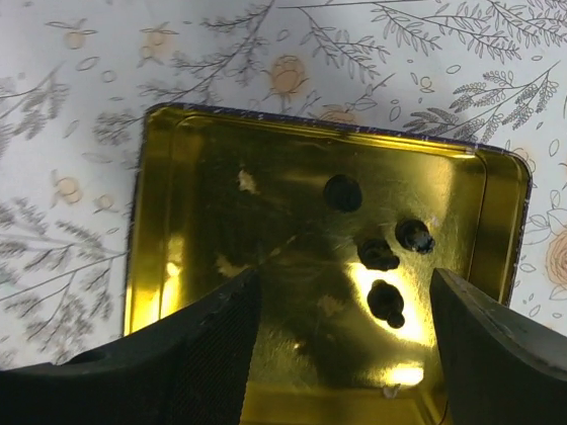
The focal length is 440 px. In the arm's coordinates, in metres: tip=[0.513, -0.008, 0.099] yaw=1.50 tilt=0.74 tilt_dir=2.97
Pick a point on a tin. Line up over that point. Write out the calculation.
Tin: pixel (155, 210)
Where the gripper would land: (333, 236)
Gap right in the picture ≈ -0.082 m
Gap up in the picture ≈ 0.018 m
Picture right, in the arm's axes = (cos(yaw), sin(yaw)) = (cos(1.50), sin(1.50)) = (0.071, 0.997)
Picture up, in the arm's axes = (-sin(yaw), cos(yaw)) = (-0.997, 0.071)
Move = gap right × picture right + gap up × picture up = -0.082 × (0.071, 0.997) + 0.018 × (-0.997, 0.071) = (-0.024, -0.080) m
New position = tip + move = (0.513, -0.008) + (-0.024, -0.080) = (0.489, -0.088) m
Length of the move = √((-0.024)² + (-0.080)²) = 0.084 m
Lined up before moving (within 0.02 m)? 0.084 ≥ 0.02, so no
